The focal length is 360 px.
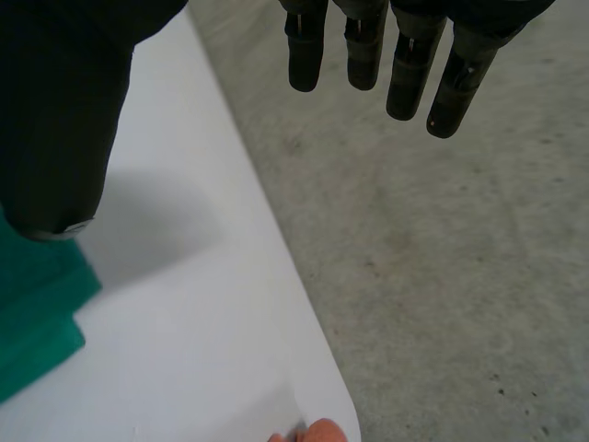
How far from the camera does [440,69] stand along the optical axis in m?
0.464

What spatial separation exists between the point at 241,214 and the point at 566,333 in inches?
17.68

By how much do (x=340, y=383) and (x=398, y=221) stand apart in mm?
259

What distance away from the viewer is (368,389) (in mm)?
555

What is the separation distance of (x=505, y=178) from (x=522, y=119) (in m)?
0.075

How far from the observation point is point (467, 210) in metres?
0.482

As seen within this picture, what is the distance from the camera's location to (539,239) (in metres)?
0.463

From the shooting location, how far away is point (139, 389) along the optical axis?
215mm

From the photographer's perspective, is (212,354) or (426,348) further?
(426,348)

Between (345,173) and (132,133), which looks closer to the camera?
(132,133)

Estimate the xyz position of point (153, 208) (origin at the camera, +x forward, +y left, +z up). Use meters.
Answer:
(0.292, 0.111, 0.008)

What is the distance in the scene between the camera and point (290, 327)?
453 millimetres

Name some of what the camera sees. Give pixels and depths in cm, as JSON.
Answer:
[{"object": "cloth", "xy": [32, 313], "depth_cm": 17.6}]

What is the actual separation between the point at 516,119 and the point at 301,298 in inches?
14.53

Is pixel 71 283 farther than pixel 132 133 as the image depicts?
No

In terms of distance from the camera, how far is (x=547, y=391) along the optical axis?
0.486 m

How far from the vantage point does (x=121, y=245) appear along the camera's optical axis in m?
0.245

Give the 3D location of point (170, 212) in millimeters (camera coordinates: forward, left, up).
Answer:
(311, 104, 5)
